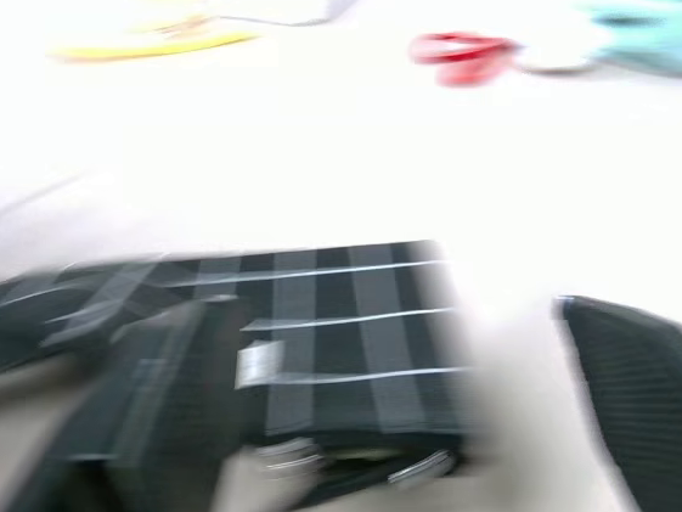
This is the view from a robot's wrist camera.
From the camera, how far is the point at [387, 17]? Around 19.8 inches.
How far off is the point at [134, 90] from the point at [410, 74]? Around 9.3 inches.
What's the distance between the point at [379, 62] and the point at [387, 17]? Approximately 4.3 inches.
Taking the point at [112, 164] as the reference, how far behind it is the point at [379, 62] in depth? Depth difference is 3.8 inches.
Find the difference in distance from the camera, the point at [410, 74] versus the point at [366, 257]. Around 7.1 inches deeper.
As seen in the photo, which lies farther from the camera: the point at [681, 378] or the point at [134, 90]? I'd go with the point at [134, 90].
